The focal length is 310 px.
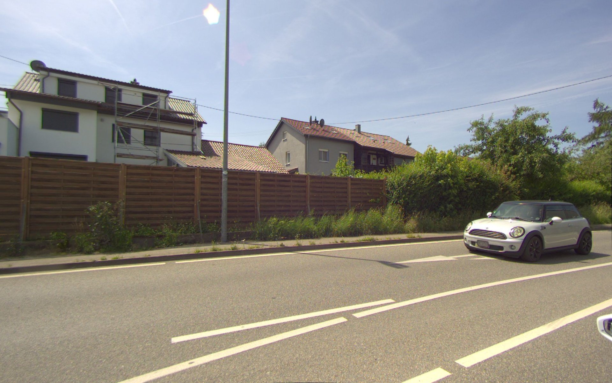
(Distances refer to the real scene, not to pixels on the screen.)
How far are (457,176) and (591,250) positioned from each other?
5.56 metres

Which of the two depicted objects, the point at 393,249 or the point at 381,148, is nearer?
the point at 393,249

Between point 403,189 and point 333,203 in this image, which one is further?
point 403,189

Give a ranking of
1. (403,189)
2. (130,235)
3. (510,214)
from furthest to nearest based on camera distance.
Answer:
(403,189) → (510,214) → (130,235)

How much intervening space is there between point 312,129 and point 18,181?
28.8 meters

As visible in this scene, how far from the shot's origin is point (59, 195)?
292 inches

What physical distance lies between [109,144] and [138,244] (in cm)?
1729

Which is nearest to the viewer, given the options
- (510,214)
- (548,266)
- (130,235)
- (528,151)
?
(548,266)

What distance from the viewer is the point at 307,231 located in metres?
10.1

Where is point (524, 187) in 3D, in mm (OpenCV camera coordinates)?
(11204, -325, 16288)

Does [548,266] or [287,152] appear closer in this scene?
[548,266]

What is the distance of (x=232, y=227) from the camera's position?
31.4ft

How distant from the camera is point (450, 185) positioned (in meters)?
13.3

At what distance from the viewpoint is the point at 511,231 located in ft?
26.0

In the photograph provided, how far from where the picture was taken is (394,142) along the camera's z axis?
4095 centimetres

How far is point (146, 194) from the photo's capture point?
839cm

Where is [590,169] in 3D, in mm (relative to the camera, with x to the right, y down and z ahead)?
(19802, -1599, 21991)

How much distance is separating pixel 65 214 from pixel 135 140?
17.0 metres

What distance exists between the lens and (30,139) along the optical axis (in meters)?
17.9

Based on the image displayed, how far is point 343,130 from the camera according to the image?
38.7 metres

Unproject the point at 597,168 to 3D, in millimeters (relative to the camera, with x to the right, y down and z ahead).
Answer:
(19897, -1629, 21561)

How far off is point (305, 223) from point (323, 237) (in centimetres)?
70

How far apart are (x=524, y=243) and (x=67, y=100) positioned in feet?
75.5
